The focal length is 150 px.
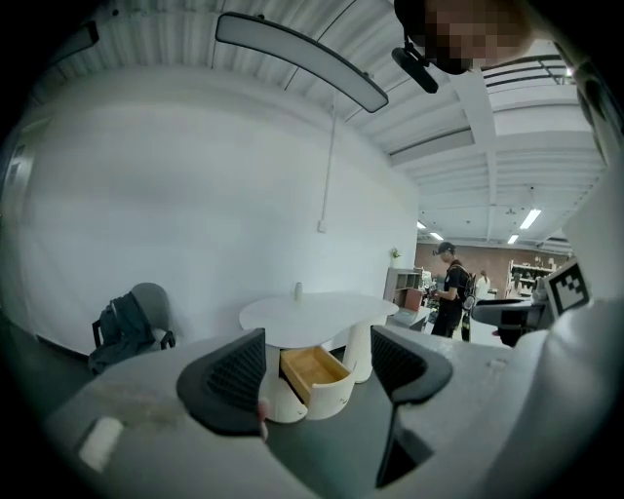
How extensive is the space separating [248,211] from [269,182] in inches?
10.54

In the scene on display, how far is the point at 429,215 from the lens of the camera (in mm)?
3867

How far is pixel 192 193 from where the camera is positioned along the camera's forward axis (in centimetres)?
72.7

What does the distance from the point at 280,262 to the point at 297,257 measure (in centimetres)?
14.5

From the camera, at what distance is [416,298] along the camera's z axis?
1.894 m

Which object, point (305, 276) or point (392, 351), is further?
point (305, 276)

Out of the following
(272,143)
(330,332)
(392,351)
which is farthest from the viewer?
(272,143)

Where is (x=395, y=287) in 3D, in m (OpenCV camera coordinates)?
(1.023, 0.431, 1.706)

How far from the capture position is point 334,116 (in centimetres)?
124.1

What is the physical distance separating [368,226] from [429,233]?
17.323 ft

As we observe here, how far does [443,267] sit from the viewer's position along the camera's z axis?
4.997 metres

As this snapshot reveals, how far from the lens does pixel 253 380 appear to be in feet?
0.277

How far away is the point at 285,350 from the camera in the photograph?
2.065 feet

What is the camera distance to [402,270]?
1.887m

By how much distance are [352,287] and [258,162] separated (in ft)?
4.594

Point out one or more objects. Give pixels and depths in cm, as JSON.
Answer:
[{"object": "drawer", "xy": [315, 376], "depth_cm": 58.0}]

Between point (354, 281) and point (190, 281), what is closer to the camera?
point (190, 281)

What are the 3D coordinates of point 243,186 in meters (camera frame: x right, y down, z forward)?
(-0.478, -0.448, 0.889)
